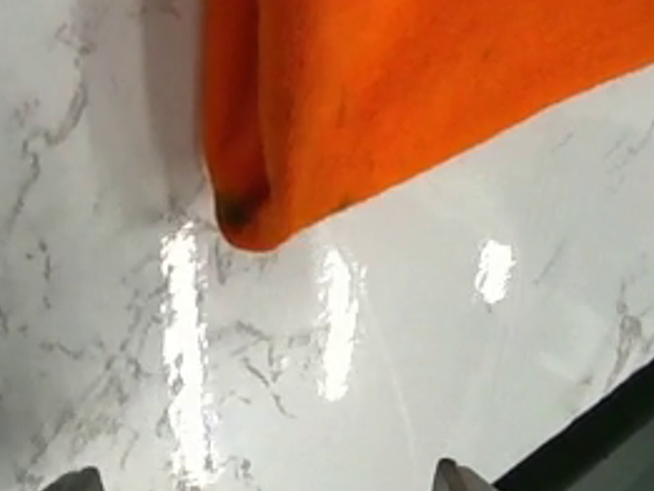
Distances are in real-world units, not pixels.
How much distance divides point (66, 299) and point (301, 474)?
87 millimetres

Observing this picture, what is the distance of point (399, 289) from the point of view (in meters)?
0.203

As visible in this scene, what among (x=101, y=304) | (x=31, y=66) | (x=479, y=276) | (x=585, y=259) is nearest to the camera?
(x=31, y=66)

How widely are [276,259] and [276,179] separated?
42mm

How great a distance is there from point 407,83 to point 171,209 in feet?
0.126

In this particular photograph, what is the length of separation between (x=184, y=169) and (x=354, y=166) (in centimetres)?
2.5

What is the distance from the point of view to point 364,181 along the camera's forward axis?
0.476 feet

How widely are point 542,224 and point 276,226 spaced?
11.4cm

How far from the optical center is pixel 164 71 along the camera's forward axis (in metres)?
0.135

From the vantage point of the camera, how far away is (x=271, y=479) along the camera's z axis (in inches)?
7.88

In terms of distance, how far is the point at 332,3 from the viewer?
4.81 inches

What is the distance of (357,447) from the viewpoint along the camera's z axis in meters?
0.220

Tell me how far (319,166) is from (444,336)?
0.333ft

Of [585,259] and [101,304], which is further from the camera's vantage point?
[585,259]

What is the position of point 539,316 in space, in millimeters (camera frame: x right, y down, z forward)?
(55, 19, 257)

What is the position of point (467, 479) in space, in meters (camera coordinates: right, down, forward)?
(0.020, 0.033, 0.136)

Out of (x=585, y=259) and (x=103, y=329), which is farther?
(x=585, y=259)

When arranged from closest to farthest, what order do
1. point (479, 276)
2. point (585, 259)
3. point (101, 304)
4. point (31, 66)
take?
point (31, 66) < point (101, 304) < point (479, 276) < point (585, 259)

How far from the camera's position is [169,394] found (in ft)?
0.542

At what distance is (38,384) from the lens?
142 millimetres

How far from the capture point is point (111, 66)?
0.128m

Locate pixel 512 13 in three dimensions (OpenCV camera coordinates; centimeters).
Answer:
(2.8, -3.5, 15.8)
